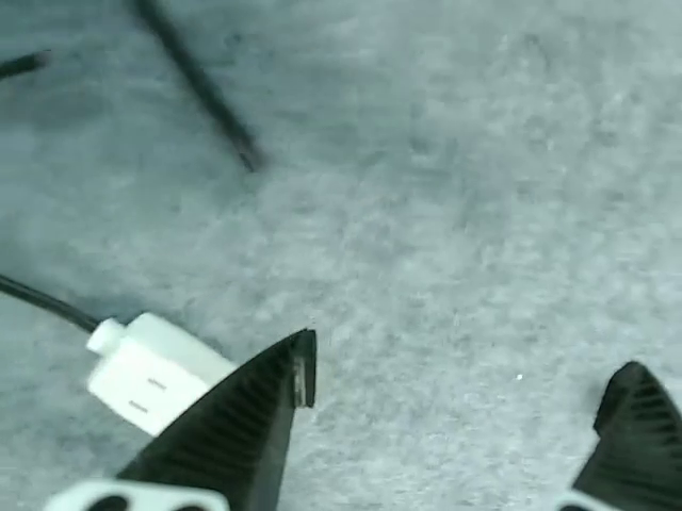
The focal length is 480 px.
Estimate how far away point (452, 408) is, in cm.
17.7
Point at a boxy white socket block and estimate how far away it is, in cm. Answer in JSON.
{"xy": [155, 369], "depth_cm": 15.4}
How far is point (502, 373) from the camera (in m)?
0.17
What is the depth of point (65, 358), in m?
0.17
